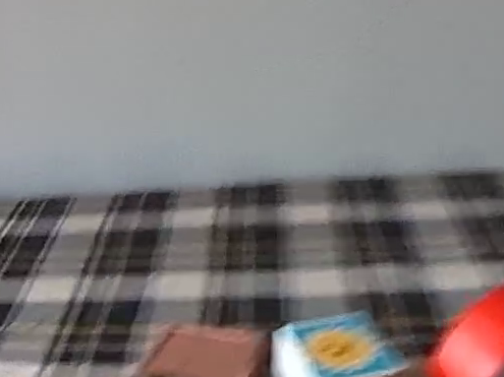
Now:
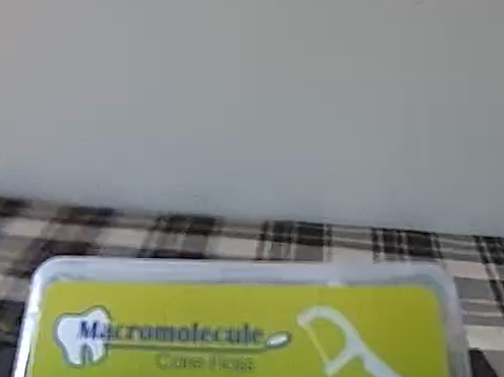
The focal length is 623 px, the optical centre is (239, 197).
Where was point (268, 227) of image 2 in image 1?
[223, 193]
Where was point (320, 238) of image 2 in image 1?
[276, 198]
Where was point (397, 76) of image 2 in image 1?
[333, 24]
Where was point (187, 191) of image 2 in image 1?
[138, 168]
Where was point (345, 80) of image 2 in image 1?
[280, 35]
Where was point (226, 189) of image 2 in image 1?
[176, 161]
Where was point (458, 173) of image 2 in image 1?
[408, 114]
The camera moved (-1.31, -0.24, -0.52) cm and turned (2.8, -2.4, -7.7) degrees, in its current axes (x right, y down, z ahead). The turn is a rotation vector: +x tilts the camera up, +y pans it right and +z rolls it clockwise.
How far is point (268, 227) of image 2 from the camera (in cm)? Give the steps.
In image 1: (223, 193)
Lens distortion: small
With the camera's turn undone = (223, 193) rotated by (-2.8, 2.4, 7.7) degrees = (248, 223)
Parallax in x = 248 - 268 = -20 px
Pixels from centre = 248 - 239 = 9 px
Depth = (focal length · move right - pixels from centre · move ahead) / parallax = (623 · (-1.31) - 9 · (-0.52)) / (-20) = (-816.13 - (-4.68)) / (-20) = -811.45 / (-20) = 40.6 cm
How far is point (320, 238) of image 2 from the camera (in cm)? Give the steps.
In image 1: (276, 198)
Lens distortion: small
With the camera's turn undone = (276, 198) rotated by (-2.8, 2.4, 7.7) degrees = (300, 235)
Parallax in x = 300 - 320 = -20 px
Pixels from centre = 300 - 239 = 61 px
Depth = (focal length · move right - pixels from centre · move ahead) / parallax = (623 · (-1.31) - 61 · (-0.52)) / (-20) = (-816.13 - (-31.72)) / (-20) = -784.41 / (-20) = 39.2 cm
